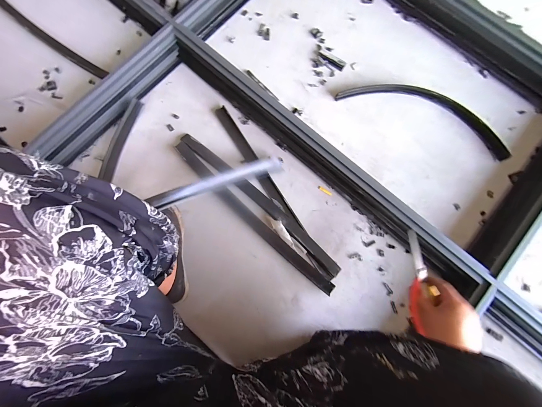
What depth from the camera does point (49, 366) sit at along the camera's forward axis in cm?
19.6

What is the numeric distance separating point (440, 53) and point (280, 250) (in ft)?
2.516

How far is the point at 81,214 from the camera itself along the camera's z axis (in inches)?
7.65

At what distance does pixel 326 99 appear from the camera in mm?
665

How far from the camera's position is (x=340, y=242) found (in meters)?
0.595

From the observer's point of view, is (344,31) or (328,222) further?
(344,31)

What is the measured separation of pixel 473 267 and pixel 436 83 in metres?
0.545

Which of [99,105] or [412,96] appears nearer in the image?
[99,105]

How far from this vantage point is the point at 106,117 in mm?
609

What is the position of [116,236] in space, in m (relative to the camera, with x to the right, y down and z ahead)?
(-0.150, 0.033, 0.222)

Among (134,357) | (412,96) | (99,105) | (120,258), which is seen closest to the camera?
(120,258)

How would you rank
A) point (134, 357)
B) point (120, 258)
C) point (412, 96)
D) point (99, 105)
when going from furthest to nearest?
point (412, 96), point (99, 105), point (134, 357), point (120, 258)

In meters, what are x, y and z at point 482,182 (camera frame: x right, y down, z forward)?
(0.577, -0.057, 0.623)

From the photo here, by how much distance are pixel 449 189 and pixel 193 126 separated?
2.360 feet

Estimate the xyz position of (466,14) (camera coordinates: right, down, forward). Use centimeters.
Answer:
(58.4, -56.4, 68.2)

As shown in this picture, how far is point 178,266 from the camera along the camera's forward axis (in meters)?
0.536

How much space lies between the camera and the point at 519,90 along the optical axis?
67.2 centimetres

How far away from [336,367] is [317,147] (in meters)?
0.477

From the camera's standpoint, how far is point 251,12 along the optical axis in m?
0.708

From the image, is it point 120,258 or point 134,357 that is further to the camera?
point 134,357

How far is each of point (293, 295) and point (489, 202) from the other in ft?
1.922

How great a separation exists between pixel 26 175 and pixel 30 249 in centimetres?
5.6

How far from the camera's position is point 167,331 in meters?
0.302
